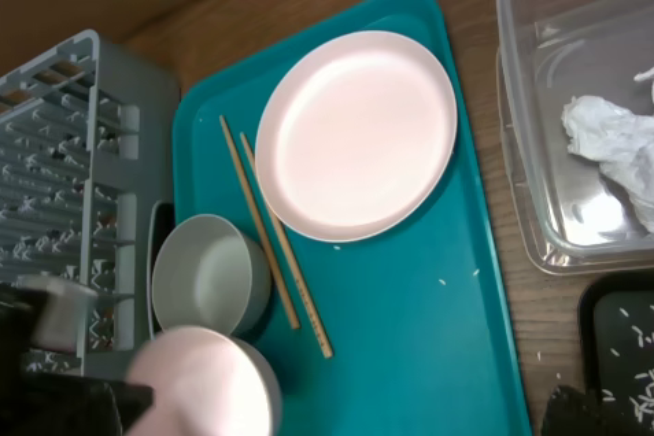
the plate @ <357, 128> distance from fingertips (centimeters)	33.1
gripper-frame vertical shift to the teal tray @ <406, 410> (centimeters; use signs: + is down)	+18.6
the teal tray ahead of fingertips along the tool axis (centimeters)	18.6
